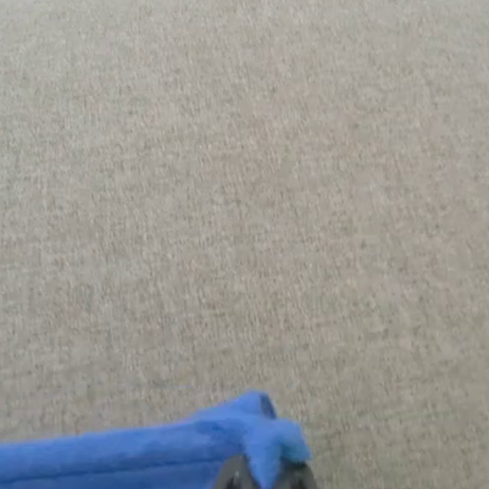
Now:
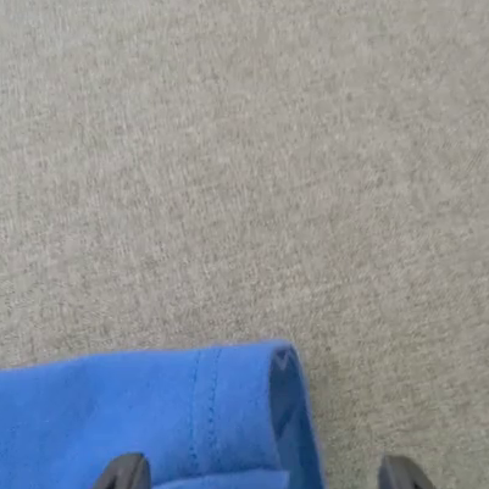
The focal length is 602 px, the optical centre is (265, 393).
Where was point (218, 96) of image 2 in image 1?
[239, 221]
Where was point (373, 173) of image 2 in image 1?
[380, 323]
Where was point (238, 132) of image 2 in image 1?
[255, 260]
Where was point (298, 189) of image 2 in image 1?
[308, 328]
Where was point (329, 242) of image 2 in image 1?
[334, 385]
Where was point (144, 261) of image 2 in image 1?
[152, 379]
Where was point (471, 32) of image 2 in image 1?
[480, 195]
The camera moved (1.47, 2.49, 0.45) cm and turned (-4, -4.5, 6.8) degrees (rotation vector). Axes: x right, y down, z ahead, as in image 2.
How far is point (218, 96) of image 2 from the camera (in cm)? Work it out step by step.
Match in image 1: (239, 221)
Lens distortion: small
Without the rotation = (239, 221) rotated by (4, 4.5, -6.8) degrees = (263, 177)
Parallax in y = 177 - 96 = 81 px
Pixels from centre = 177 - 393 = -216 px
Depth = (focal length * move down - pixels from centre * move ahead) / parallax = (602 * 2.49 - (-216) * 0.45) / 81 = (1498.98 - (-97.2)) / 81 = 1596.18 / 81 = 19.7 cm
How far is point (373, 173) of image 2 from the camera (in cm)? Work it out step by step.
Match in image 1: (380, 323)
Lens distortion: small
Without the rotation = (380, 323) rotated by (4, 4.5, -6.8) degrees = (419, 262)
Parallax in y = 262 - 173 = 89 px
Pixels from centre = 262 - 393 = -131 px
Depth = (focal length * move down - pixels from centre * move ahead) / parallax = (602 * 2.49 - (-131) * 0.45) / 89 = (1498.98 - (-58.95)) / 89 = 1557.93 / 89 = 17.5 cm
